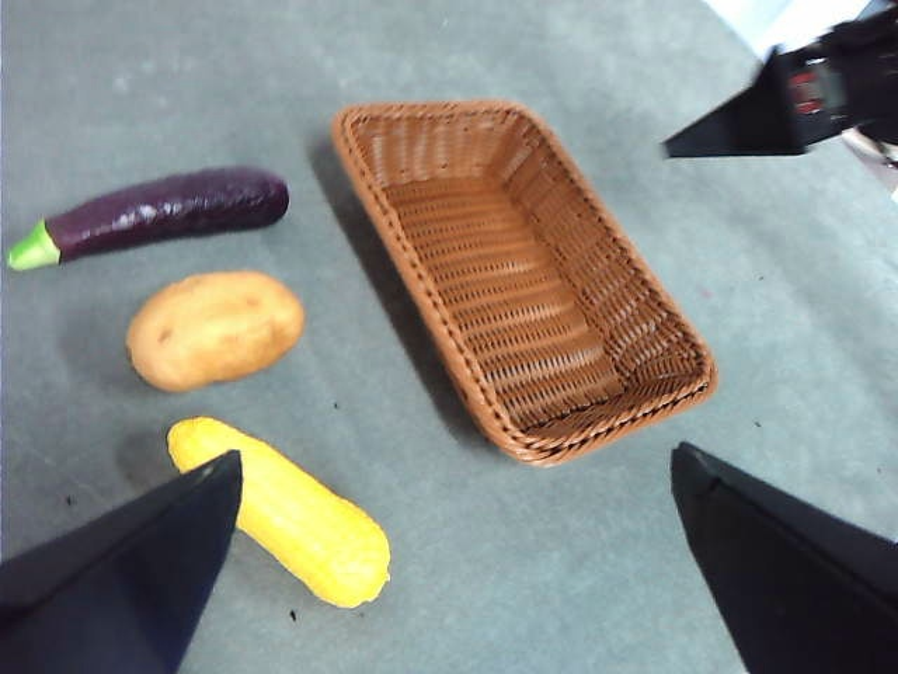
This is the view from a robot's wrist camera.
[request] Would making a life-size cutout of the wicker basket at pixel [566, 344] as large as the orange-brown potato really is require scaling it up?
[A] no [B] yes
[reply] A
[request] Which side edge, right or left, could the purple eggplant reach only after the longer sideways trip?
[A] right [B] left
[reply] A
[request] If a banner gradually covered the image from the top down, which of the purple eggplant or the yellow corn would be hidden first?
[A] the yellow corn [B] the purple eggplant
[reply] B
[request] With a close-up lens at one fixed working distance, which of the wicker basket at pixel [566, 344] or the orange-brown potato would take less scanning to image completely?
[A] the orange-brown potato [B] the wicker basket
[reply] A
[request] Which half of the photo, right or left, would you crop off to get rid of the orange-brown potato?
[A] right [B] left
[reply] B
